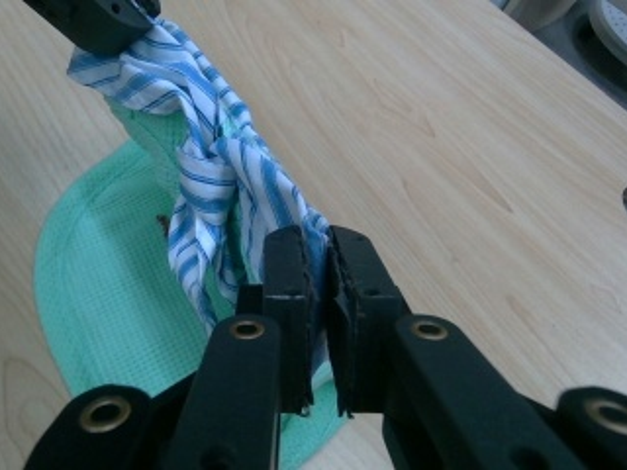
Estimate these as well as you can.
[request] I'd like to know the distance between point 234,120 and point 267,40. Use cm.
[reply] 22.9 centimetres.
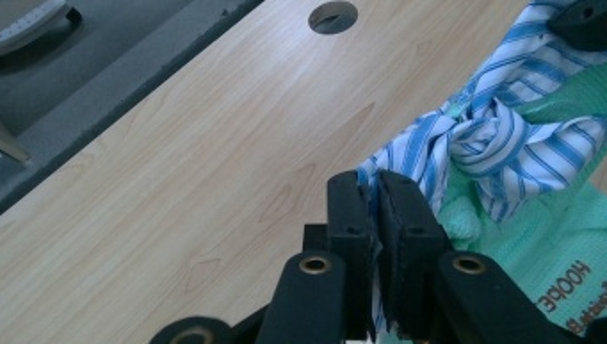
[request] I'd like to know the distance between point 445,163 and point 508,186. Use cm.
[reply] 3.2 centimetres.
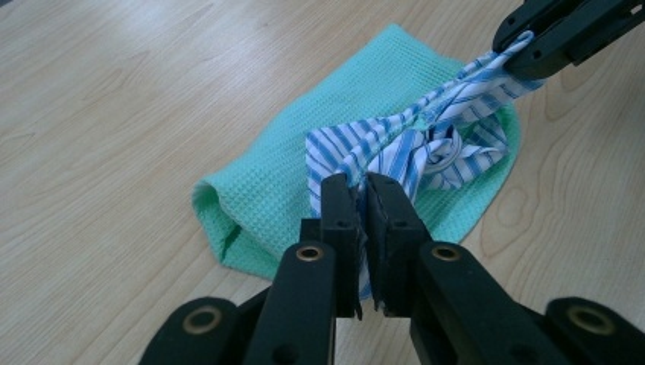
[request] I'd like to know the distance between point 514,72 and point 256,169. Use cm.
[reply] 11.7 centimetres.
